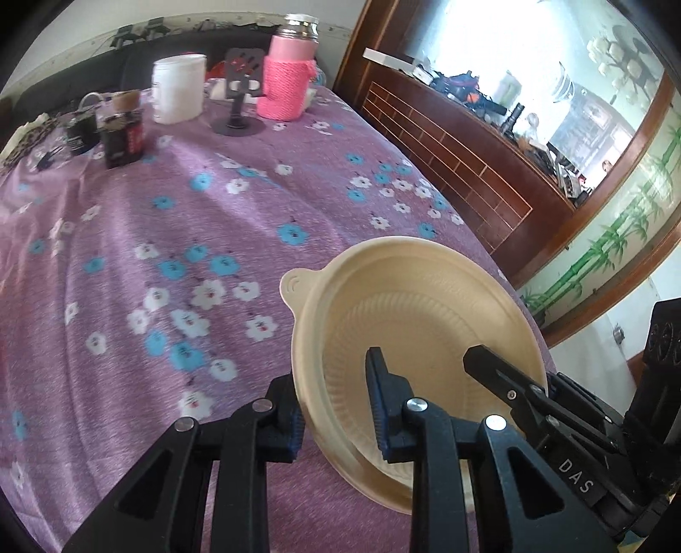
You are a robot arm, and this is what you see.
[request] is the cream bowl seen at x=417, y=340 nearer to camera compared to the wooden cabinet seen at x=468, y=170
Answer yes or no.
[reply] Yes.
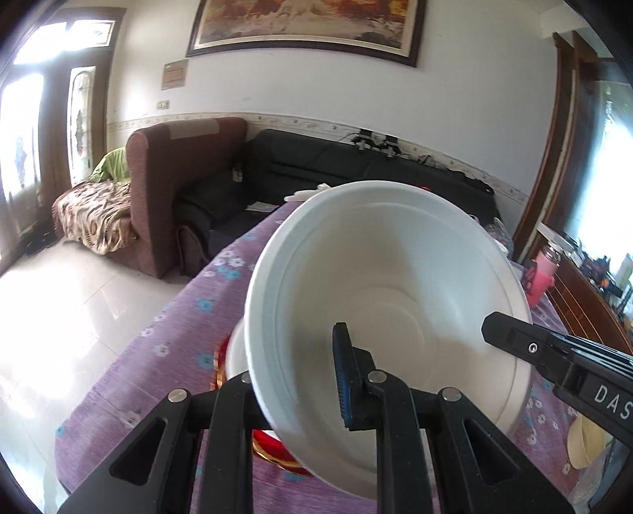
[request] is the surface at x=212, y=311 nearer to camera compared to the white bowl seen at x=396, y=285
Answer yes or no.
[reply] No.
